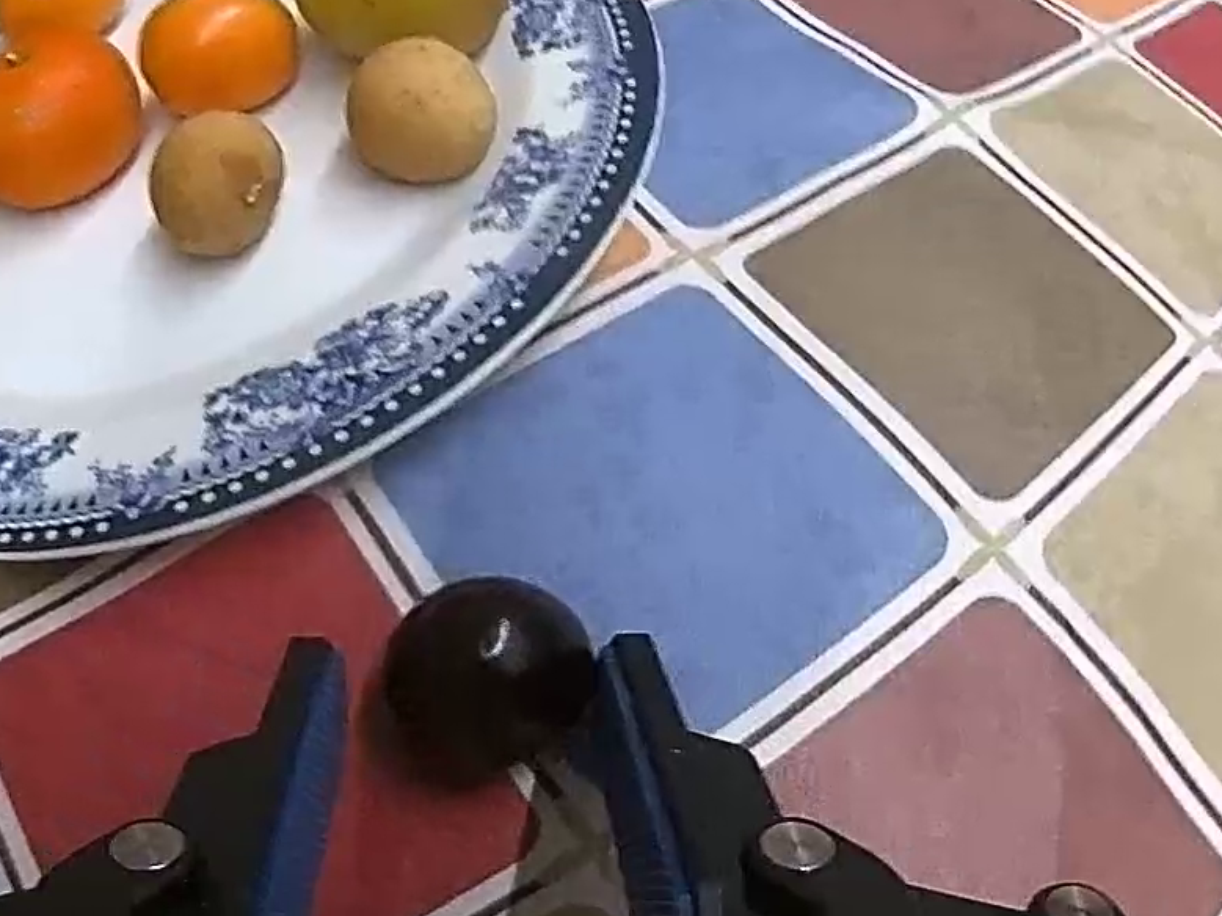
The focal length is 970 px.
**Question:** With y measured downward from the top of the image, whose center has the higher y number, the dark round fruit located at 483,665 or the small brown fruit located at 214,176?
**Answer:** The dark round fruit

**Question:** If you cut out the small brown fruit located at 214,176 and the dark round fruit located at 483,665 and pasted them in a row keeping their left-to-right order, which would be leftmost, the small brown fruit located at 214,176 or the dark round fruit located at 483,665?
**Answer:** The small brown fruit

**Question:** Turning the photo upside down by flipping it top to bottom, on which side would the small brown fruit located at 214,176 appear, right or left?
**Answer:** Left

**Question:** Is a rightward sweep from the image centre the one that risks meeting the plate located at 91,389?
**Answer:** No

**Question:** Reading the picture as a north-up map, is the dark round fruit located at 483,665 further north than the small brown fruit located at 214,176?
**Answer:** No

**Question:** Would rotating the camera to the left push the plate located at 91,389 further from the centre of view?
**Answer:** No

